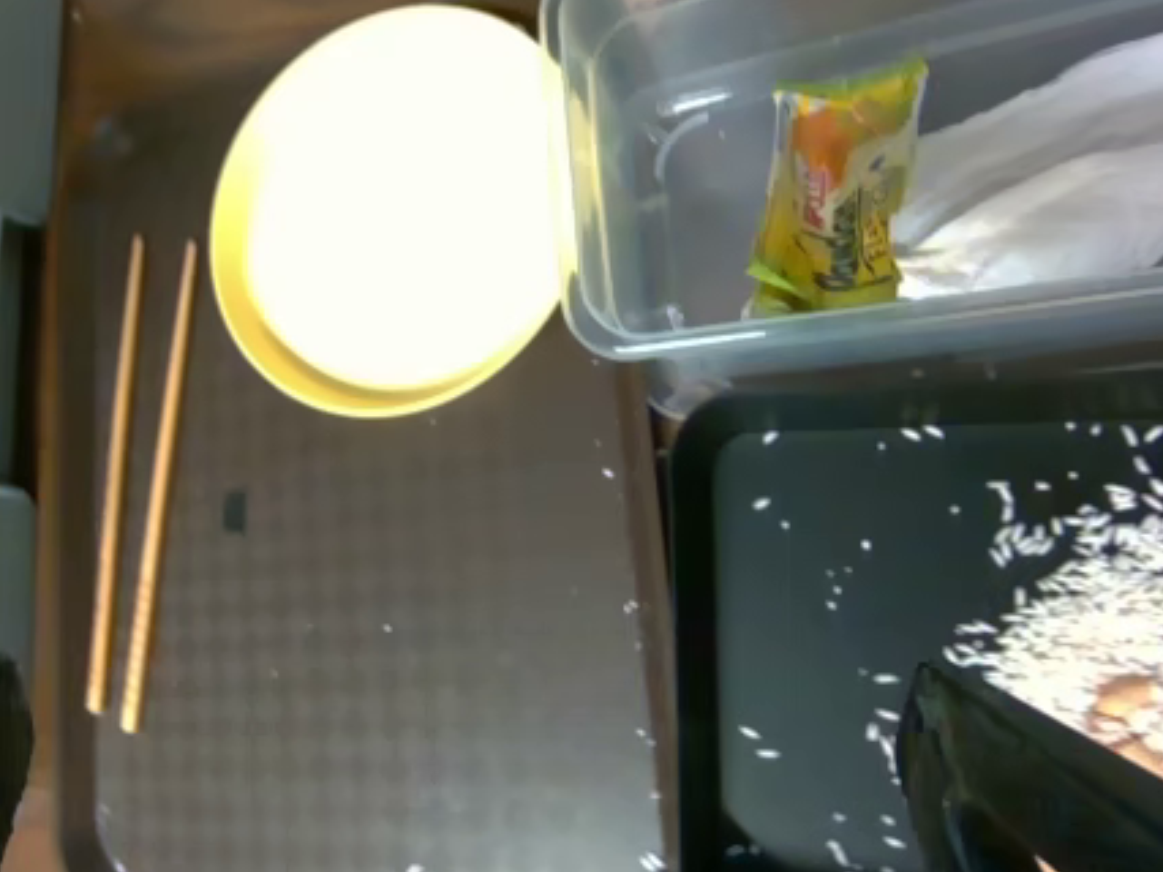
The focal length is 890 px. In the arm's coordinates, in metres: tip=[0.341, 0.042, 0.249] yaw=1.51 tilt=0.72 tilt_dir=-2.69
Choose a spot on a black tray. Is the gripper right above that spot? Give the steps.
Black tray: pixel (777, 679)
Where the gripper would land: (727, 622)
Offset right in the picture ~ 0.016 m
Offset up in the picture ~ -0.020 m
Picture right, in the arm's axes = (cos(yaw), sin(yaw)) = (cos(1.51), sin(1.51)) = (0.061, 0.998)
Picture up, in the arm's axes = (-sin(yaw), cos(yaw)) = (-0.998, 0.061)
Move = offset right * picture right + offset up * picture up = 0.016 * (0.061, 0.998) + (-0.020) * (-0.998, 0.061) = (0.021, 0.015) m
New position = tip + move = (0.341, 0.042) + (0.021, 0.015) = (0.362, 0.057) m
Distance to move = sqrt(0.021**2 + 0.015**2) = 0.026 m
Lined up (within 0.02 m)? 0.026 >= 0.02, so no
